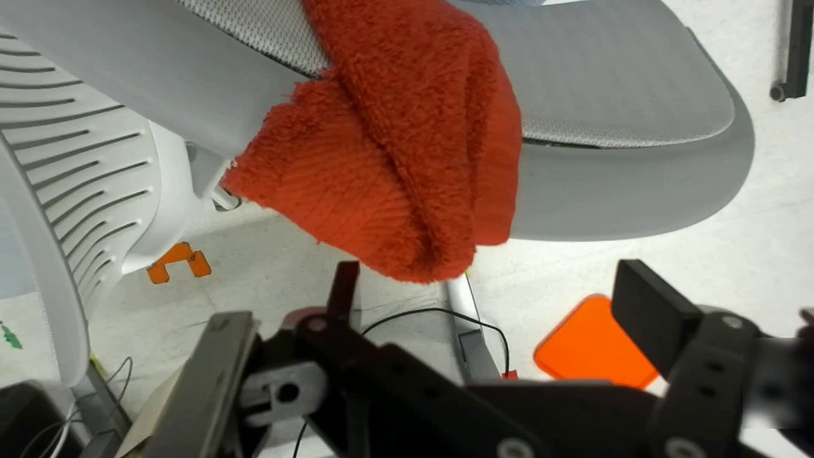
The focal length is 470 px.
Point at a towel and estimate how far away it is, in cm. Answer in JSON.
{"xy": [379, 159], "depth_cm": 18.0}
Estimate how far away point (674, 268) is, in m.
1.372
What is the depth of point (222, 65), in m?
0.185
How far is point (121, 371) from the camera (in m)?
1.287
